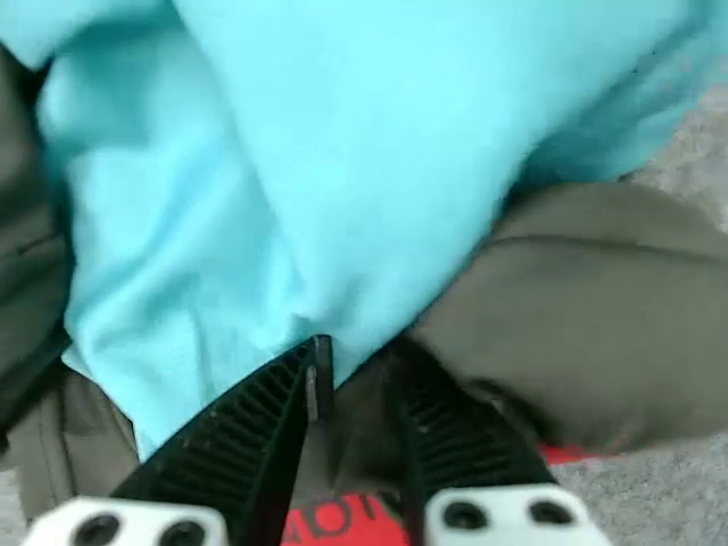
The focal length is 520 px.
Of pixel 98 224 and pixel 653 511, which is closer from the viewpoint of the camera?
pixel 98 224

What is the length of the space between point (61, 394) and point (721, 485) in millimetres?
248

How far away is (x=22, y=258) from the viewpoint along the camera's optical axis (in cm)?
15.1

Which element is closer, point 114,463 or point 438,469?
point 438,469

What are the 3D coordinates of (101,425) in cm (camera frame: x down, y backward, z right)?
(5.6, -18.4, -8.9)

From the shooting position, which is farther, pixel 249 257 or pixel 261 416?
pixel 249 257

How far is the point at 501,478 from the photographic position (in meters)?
0.083

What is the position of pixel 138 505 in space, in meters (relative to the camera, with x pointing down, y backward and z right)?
(0.034, -0.074, -0.031)

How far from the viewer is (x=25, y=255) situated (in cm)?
15.2

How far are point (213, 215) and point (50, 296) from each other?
0.062m

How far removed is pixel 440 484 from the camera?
8.1 cm

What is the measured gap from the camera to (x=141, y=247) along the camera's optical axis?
0.152 m

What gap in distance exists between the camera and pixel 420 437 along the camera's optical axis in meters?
0.091

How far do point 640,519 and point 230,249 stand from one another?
18.7 centimetres

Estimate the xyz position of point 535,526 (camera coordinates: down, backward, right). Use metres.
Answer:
(0.036, -0.072, 0.025)

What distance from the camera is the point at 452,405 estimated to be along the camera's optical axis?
0.100 metres

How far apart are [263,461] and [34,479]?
0.460 feet

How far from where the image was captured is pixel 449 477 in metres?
0.082

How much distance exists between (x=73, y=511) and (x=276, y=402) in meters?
0.040

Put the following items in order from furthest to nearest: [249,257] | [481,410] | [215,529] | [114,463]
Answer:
[114,463]
[249,257]
[481,410]
[215,529]

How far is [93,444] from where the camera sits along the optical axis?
18.4 centimetres

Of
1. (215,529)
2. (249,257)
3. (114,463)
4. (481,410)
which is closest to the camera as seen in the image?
(215,529)
